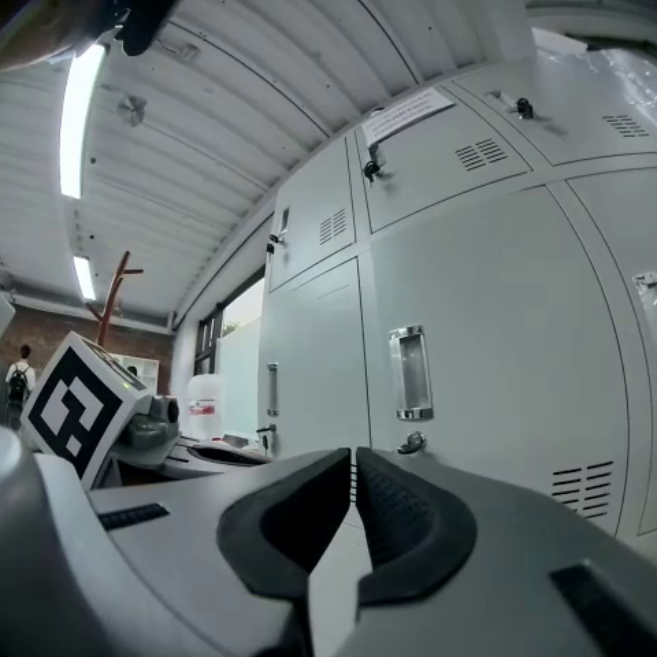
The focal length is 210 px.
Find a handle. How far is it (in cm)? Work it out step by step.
Pixel: (411, 372)
Opposite edges: (404, 328), (416, 419)
Size in pixels = √((416 − 404)² + (419 − 328)²) = 92 px
Real size ≈ 11.0 cm
Depth = focal length × real size ÷ size in pixels = 210 × 11.0 ÷ 92 = 25.1 cm
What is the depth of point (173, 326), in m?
3.387
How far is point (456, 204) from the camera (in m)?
0.232
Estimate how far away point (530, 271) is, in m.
0.173
